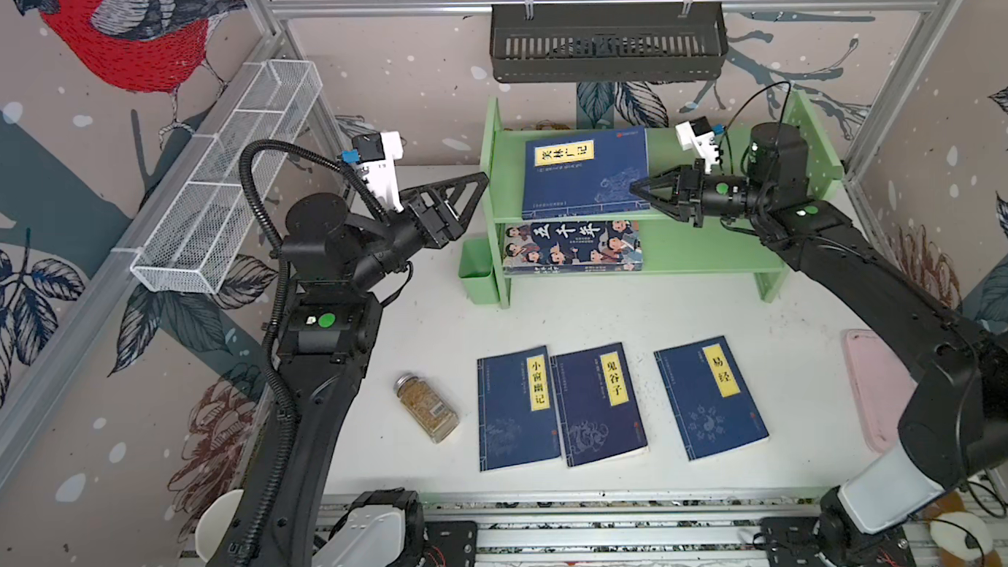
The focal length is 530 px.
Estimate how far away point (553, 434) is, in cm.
83.5
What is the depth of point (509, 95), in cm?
112.1
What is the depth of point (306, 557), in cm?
41.4
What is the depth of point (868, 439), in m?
0.83
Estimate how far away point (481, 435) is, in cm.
84.7
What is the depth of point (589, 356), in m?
0.93
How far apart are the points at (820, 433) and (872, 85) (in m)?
0.71
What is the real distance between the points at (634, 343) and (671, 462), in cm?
20.0
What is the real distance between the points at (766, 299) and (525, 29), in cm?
65.9
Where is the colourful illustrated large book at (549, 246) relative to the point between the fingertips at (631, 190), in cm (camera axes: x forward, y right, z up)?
15.5, -12.2, -8.9
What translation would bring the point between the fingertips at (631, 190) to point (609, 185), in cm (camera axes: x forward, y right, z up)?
1.0, -3.0, 0.8
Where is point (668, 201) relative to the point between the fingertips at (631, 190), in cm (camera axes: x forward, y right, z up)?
-4.4, 4.6, -1.7
